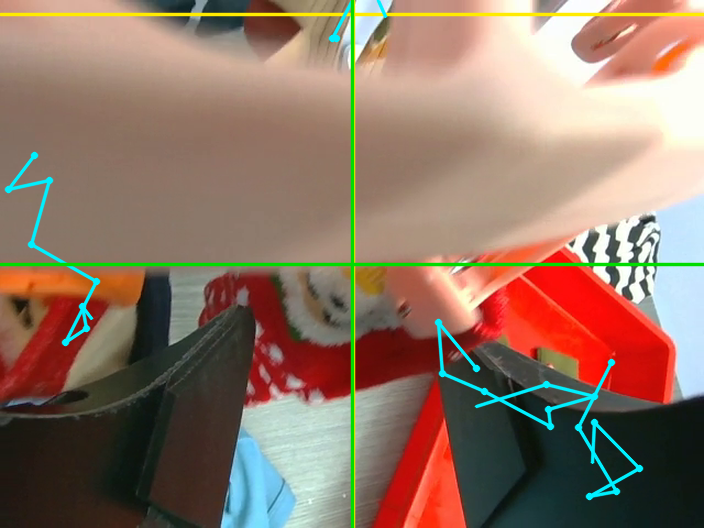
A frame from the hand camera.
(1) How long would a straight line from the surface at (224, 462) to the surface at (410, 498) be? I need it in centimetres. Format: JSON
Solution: {"result_cm": 30}
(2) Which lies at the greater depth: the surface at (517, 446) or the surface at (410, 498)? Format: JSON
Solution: {"result": "surface at (410, 498)"}
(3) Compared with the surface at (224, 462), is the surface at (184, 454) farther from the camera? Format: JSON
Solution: {"result": false}
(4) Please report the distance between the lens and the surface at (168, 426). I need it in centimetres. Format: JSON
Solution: {"result_cm": 8}
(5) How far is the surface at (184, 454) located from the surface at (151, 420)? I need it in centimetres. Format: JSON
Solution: {"result_cm": 2}
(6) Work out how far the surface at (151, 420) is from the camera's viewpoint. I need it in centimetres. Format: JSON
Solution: {"result_cm": 7}
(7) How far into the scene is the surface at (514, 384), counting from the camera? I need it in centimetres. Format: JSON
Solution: {"result_cm": 8}
